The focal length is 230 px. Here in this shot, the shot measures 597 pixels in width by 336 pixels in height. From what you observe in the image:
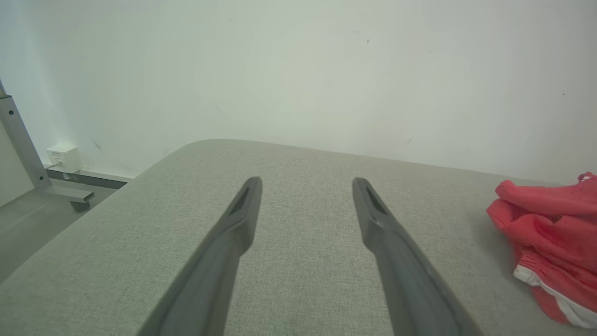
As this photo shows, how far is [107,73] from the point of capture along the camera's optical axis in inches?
26.17

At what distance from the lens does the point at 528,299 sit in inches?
8.66

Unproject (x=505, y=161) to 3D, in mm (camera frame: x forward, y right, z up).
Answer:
(672, 646, 47)

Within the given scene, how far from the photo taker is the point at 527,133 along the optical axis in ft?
2.072

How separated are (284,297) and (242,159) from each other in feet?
0.933

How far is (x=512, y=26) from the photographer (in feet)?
1.726

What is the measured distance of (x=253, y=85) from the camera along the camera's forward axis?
2.113ft

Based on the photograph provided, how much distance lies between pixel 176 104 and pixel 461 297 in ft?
2.608

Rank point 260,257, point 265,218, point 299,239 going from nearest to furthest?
point 260,257, point 299,239, point 265,218

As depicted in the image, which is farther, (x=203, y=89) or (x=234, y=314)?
(x=203, y=89)

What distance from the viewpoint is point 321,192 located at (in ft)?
1.139

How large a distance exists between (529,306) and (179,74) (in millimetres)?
848

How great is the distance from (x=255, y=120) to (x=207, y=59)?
212mm

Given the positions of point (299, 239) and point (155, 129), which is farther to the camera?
point (155, 129)

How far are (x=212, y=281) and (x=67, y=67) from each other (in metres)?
1.002

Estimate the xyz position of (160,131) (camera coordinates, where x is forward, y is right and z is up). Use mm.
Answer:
(729, -452, 148)

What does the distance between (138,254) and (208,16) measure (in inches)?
24.28

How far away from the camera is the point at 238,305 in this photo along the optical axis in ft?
0.664

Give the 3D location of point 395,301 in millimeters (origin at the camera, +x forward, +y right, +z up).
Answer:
(65, 29, -37)

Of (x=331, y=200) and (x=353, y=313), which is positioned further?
(x=331, y=200)

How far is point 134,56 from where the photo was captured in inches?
25.12

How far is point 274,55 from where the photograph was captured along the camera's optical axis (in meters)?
0.607

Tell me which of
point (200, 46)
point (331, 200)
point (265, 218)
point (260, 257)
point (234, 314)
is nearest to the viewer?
point (234, 314)
